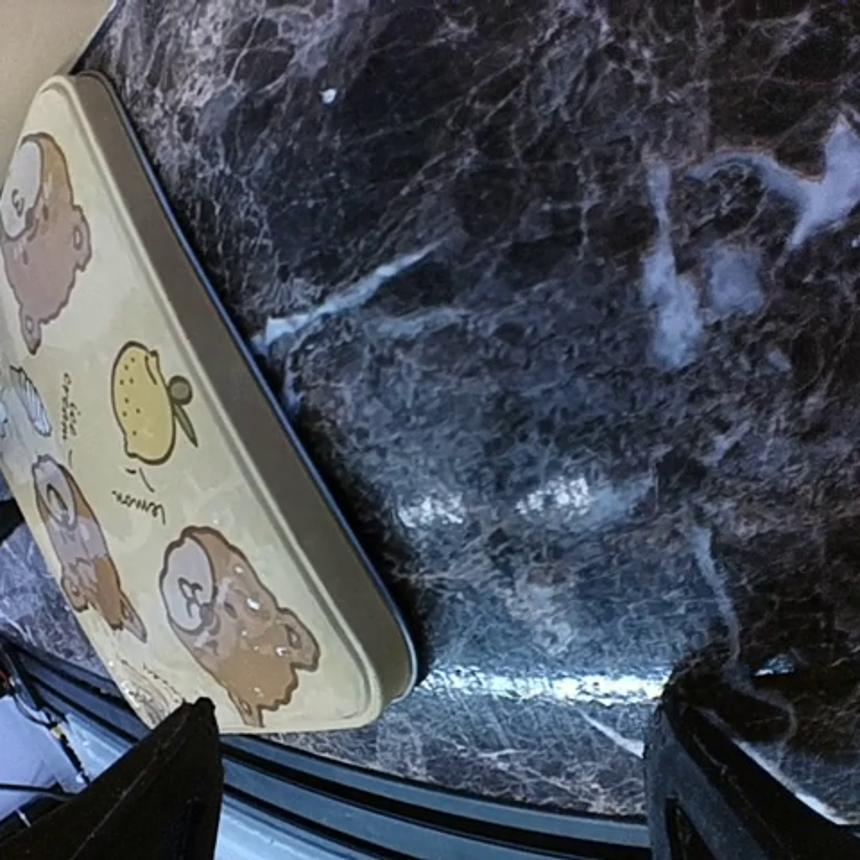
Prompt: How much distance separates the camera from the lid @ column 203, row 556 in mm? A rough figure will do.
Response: Maybe 137 millimetres.

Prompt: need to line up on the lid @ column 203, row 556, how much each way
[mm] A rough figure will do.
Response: 55 millimetres to the left and 1 millimetre up, then it's aligned.

